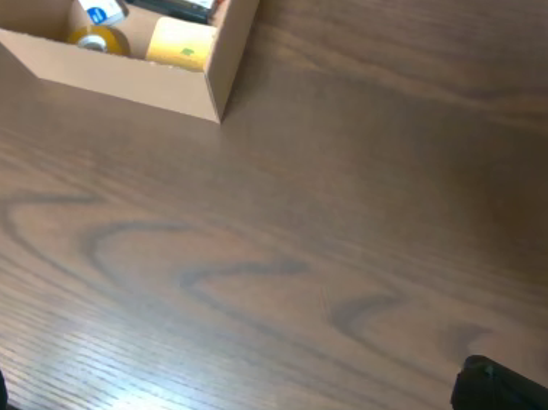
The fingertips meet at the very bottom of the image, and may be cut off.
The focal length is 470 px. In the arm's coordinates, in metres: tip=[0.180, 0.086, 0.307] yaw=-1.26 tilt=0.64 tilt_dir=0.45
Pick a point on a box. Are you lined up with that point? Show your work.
Box: at (34, 13)
Where the gripper would land if lowered straight down: (259, 335)
Error right in the picture ≈ -0.200 m
Error up in the picture ≈ 0.283 m
Picture right, in the arm's axes = (cos(yaw), sin(yaw)) = (cos(-1.26), sin(-1.26)) = (0.306, -0.952)
Picture up, in the arm's axes = (-sin(yaw), cos(yaw)) = (0.952, 0.306)
Move = error right · picture right + error up · picture up = -0.200 · (0.306, -0.952) + 0.283 · (0.952, 0.306) = (0.208, 0.277) m
New position = tip + move = (0.180, 0.086) + (0.208, 0.277) = (0.388, 0.363) m
Distance to move = √(0.208² + 0.277²) = 0.346 m
Lined up (within 0.02 m)? 0.346 ≥ 0.02, so no
